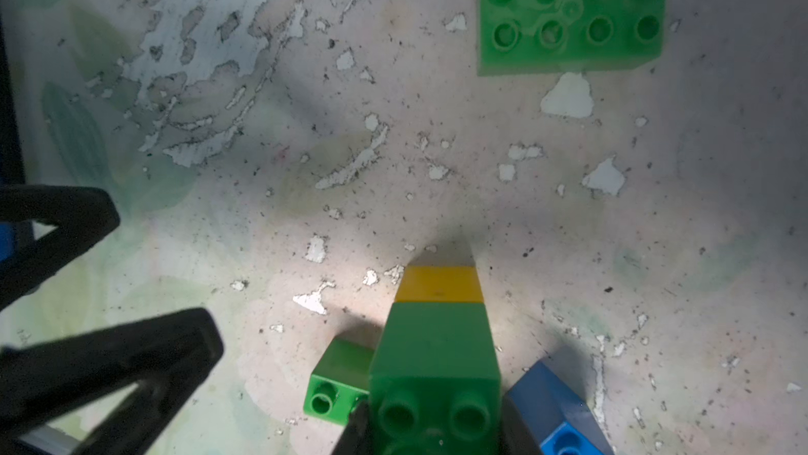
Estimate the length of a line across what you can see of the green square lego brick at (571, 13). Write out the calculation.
Physical size ≈ 6.3 cm
Edges: (479, 17), (664, 10)
Size in the image = √((664 - 479)² + (17 - 10)²) = 185 px
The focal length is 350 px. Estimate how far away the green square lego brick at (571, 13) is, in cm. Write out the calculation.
Depth = focal length × physical size / size in the image = 350 × 6.3 / 185 = 11.9 cm
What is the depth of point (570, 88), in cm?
14.5
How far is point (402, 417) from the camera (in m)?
0.08
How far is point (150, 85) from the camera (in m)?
0.15
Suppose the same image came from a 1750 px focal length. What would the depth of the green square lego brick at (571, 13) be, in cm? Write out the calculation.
Depth = focal length × physical size / size in the image = 1750 × 6.3 / 185 = 59.6 cm
